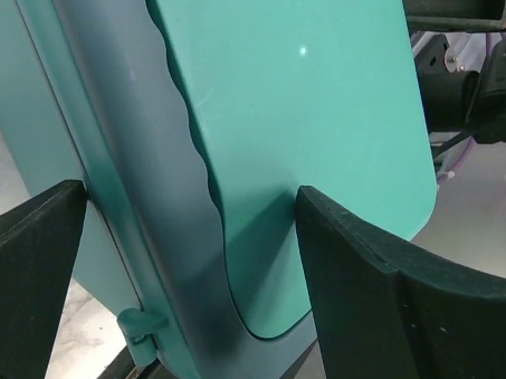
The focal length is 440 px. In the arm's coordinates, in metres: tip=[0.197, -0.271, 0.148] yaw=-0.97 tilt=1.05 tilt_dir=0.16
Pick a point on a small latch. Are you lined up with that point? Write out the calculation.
Small latch: at (137, 323)
Going straight down, the gripper lands at: (185, 196)
Error right in the picture ≈ -0.020 m
Error up in the picture ≈ -0.037 m
Picture right, in the arm's axes = (cos(yaw), sin(yaw)) = (cos(-0.97), sin(-0.97)) = (0.565, -0.825)
Picture up, in the arm's axes = (-sin(yaw), cos(yaw)) = (0.825, 0.565)
Move = error right · picture right + error up · picture up = -0.020 · (0.565, -0.825) + (-0.037) · (0.825, 0.565) = (-0.042, -0.004) m
Target = tip + move = (0.197, -0.271) + (-0.042, -0.004) = (0.155, -0.275) m
Length of the move = √((-0.042)² + (-0.004)²) = 0.042 m
Lined up (within 0.02 m)? 0.042 ≥ 0.02, so no
